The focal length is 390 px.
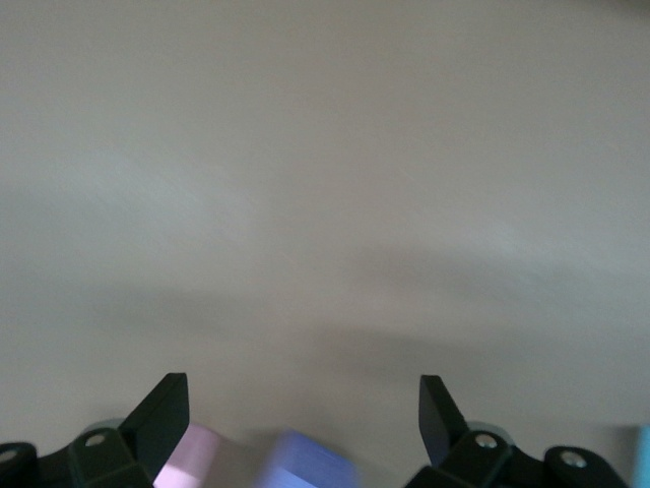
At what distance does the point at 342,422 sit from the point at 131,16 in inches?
14.64

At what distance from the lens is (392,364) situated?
0.33 meters

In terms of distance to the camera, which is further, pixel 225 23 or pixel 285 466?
pixel 225 23

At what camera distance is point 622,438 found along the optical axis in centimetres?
33.8

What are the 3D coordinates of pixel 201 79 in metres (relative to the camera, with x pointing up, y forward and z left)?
(0.136, 0.315, 0.102)

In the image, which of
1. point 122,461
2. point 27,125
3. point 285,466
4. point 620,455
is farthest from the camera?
point 620,455

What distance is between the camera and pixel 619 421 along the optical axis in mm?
337

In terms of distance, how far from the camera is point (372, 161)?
32.3 centimetres

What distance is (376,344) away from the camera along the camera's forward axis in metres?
0.33

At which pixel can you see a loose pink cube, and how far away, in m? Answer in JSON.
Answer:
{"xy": [198, 458], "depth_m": 0.287}

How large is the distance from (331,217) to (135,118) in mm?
177

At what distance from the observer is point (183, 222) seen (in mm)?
319

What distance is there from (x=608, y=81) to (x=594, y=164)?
6.9 cm

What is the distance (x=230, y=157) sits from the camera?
0.32 m

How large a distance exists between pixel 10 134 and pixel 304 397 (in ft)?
1.04

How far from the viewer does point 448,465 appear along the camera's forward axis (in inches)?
3.59

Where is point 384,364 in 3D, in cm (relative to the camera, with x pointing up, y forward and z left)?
(-9.7, 32.9, -4.7)

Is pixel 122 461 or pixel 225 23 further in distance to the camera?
pixel 225 23

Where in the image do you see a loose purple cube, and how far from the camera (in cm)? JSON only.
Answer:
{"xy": [305, 468], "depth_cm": 28.3}
